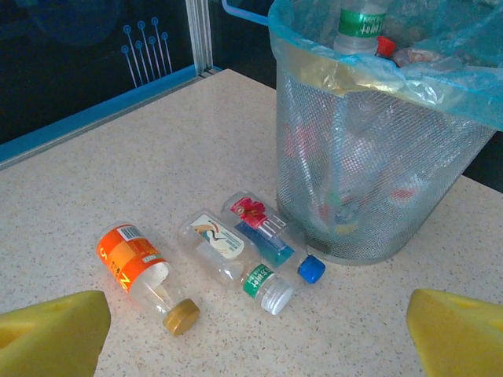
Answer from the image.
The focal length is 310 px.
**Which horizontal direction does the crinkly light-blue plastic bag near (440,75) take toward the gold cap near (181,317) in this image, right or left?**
left

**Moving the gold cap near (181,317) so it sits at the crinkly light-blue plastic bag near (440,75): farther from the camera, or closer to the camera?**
closer

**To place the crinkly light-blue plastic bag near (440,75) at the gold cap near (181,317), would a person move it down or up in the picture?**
down

